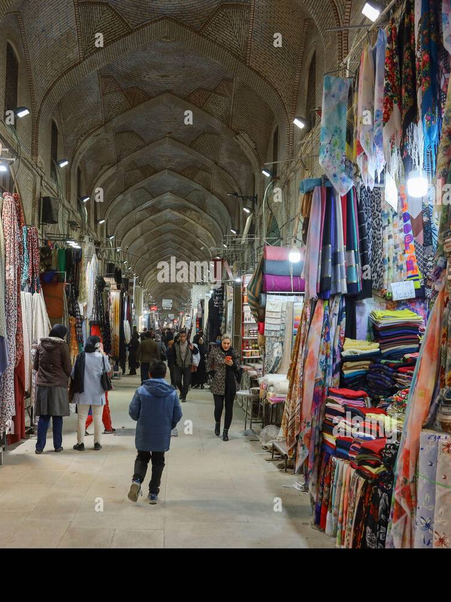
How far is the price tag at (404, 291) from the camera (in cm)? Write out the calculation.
Edge pixels: (390, 292), (415, 288)
Actual size ≈ 18.5 cm
Apparent size = √((415 - 390)² + (292 - 288)²) = 25 px
Focal length ≈ 580 px
Depth = focal length · actual size / apparent size = 580 · 18.5 / 25 = 429.2 cm
